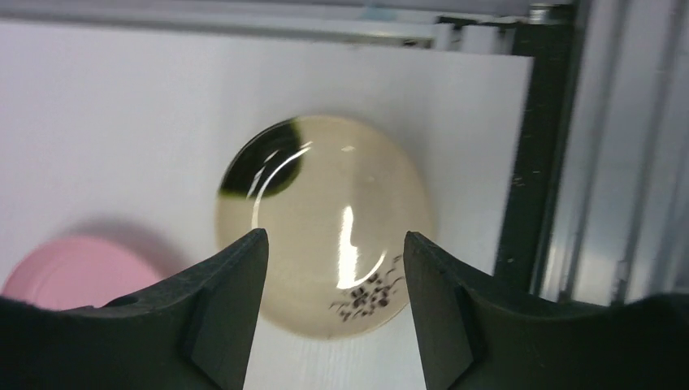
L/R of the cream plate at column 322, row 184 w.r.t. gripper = left
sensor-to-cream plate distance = 25.2 cm
